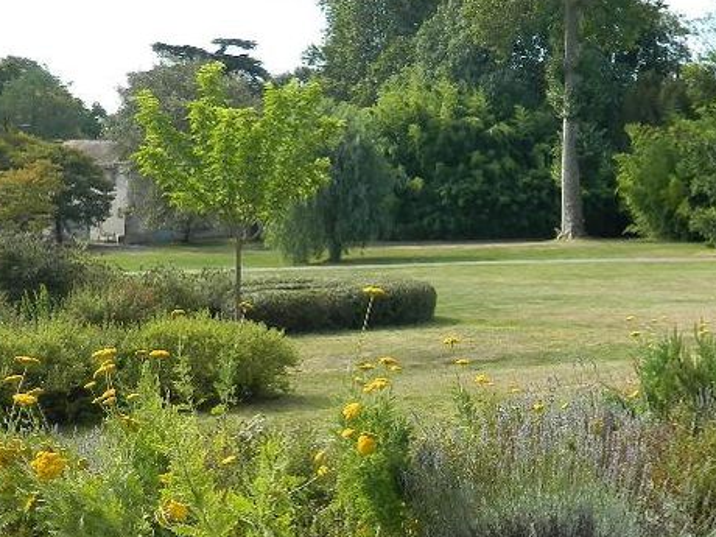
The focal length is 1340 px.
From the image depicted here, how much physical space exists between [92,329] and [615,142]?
3989cm

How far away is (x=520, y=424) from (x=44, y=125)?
6677cm

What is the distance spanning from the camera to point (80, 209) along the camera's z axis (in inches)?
1847

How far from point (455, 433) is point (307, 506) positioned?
3.15 ft

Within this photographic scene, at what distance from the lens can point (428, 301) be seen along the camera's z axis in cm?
1850

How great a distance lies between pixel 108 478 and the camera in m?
3.93

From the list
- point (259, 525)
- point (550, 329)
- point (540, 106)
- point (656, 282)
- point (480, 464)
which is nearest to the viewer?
point (259, 525)

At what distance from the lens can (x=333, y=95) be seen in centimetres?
6369

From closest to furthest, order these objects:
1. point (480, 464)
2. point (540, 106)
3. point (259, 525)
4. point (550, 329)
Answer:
point (259, 525)
point (480, 464)
point (550, 329)
point (540, 106)

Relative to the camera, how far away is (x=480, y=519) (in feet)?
14.1

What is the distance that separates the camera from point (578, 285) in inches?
989

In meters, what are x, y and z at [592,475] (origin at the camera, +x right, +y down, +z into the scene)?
(0.84, 0.74, 4.75)

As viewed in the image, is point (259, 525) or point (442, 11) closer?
point (259, 525)

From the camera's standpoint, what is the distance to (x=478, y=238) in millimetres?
48668

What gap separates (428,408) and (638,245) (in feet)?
107

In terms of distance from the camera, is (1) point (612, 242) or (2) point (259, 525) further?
(1) point (612, 242)

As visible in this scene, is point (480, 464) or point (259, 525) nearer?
point (259, 525)

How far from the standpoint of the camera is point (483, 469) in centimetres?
463

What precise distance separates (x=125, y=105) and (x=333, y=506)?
189 ft

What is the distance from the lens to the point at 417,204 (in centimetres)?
4810

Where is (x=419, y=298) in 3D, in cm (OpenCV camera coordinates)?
(85, 40, 1830)

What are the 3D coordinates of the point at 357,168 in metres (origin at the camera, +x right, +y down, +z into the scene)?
(0.00, -2.56, 34.40)

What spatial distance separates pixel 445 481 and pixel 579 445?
3.06 feet
